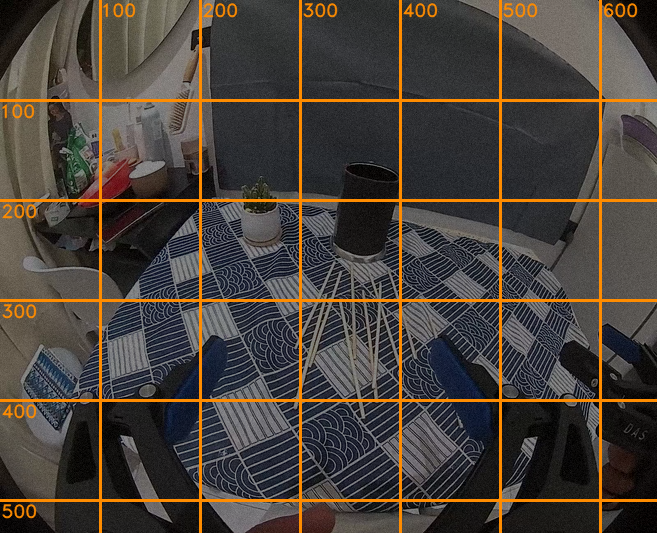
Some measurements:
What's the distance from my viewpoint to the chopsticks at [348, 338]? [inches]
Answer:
13.7in
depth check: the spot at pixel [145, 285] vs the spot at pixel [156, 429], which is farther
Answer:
The spot at pixel [145, 285]
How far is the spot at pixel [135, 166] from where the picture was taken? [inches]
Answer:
21.0in
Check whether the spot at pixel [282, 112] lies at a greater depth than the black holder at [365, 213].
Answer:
Yes
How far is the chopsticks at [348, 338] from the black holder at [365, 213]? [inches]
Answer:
8.2in
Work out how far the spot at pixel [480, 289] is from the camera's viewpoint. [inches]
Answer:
17.8in
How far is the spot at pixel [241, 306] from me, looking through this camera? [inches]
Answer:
14.8in
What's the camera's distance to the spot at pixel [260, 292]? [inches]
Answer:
15.6in
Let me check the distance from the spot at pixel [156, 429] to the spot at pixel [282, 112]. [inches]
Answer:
25.3in
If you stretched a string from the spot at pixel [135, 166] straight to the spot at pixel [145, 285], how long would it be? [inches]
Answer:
16.6in
